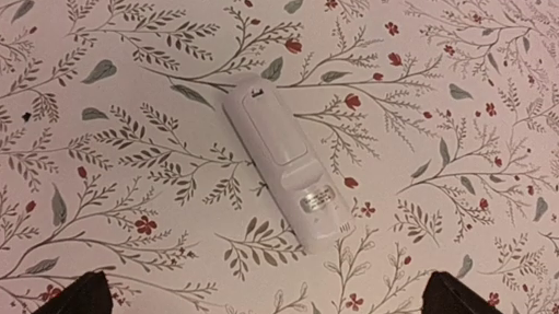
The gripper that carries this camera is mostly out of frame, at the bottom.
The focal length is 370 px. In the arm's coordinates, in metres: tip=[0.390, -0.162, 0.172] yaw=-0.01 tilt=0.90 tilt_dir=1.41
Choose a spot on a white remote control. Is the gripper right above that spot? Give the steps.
White remote control: at (311, 204)
Going straight down, the gripper lands at: (222, 285)
Offset right in the image ≈ 0.060 m
Offset up in the image ≈ 0.059 m
Image right, in the arm's axes = (cos(yaw), sin(yaw)) = (cos(-0.01), sin(-0.01)) = (1.000, -0.010)
Image up, in the arm's axes = (-sin(yaw), cos(yaw)) = (0.010, 1.000)
Move = offset right × image right + offset up × image up = 0.060 × (1.000, -0.010) + 0.059 × (0.010, 1.000) = (0.061, 0.058) m
New position = tip + move = (0.390, -0.162) + (0.061, 0.058) = (0.451, -0.104) m
Length of the move = √(0.061² + 0.058²) = 0.084 m
Lined up (within 0.02 m)? 0.084 ≥ 0.02, so no
